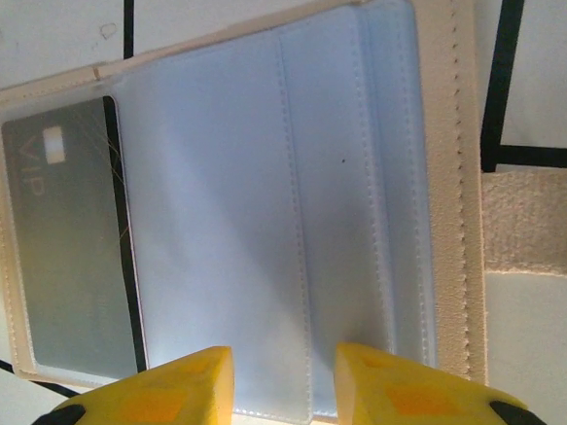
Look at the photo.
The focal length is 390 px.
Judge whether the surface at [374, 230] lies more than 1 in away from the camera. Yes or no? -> yes
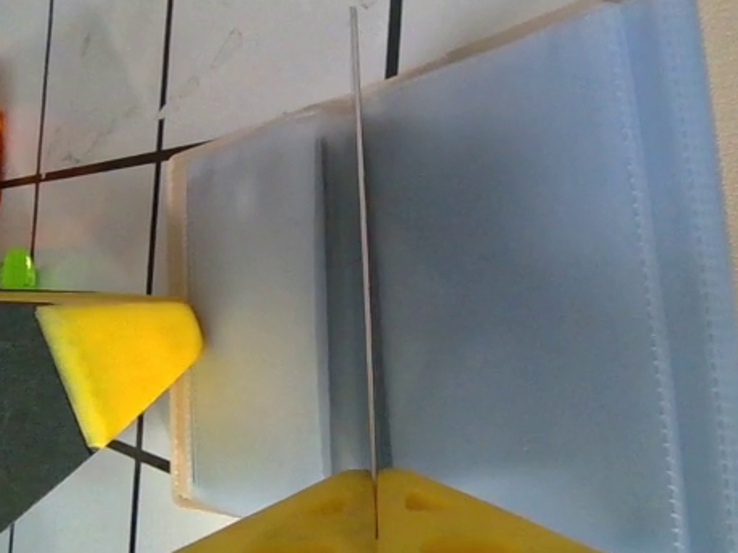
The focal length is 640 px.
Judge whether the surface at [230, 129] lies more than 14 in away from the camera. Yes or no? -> no
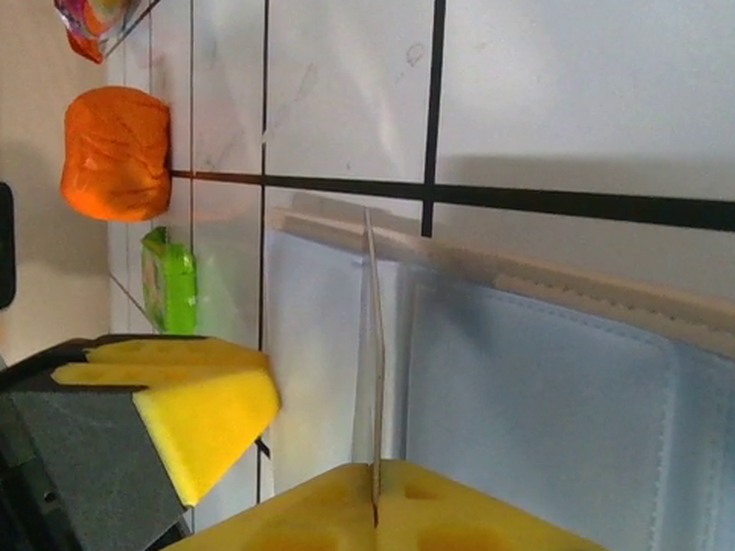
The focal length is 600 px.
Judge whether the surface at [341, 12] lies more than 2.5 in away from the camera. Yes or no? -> yes
